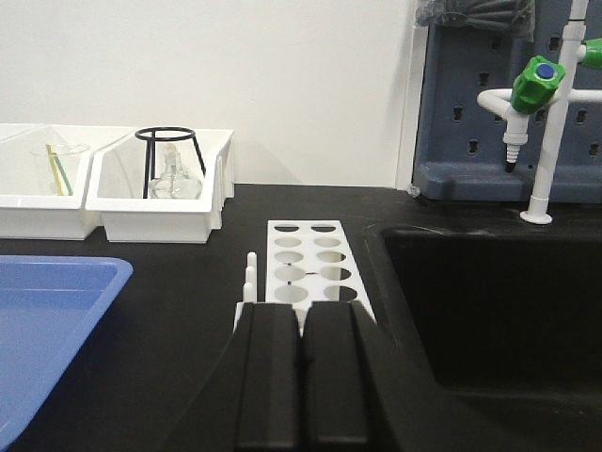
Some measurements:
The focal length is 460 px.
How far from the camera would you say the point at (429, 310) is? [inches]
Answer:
27.4 in
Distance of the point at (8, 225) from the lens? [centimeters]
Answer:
60.7 cm
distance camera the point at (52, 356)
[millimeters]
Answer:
394 mm
